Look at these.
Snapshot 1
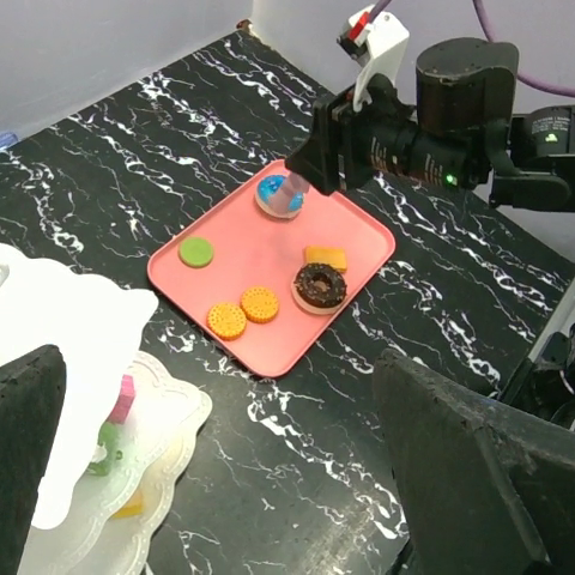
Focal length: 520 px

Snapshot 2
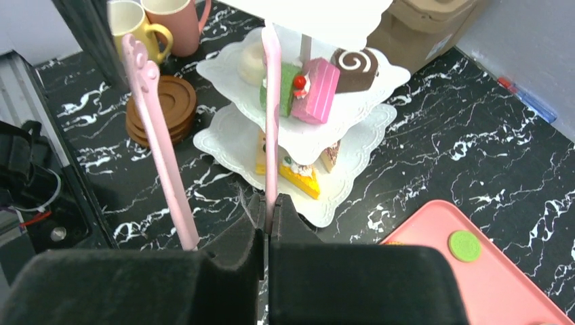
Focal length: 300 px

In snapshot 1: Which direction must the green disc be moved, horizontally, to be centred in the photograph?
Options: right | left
right
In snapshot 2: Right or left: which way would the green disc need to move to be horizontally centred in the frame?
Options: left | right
left
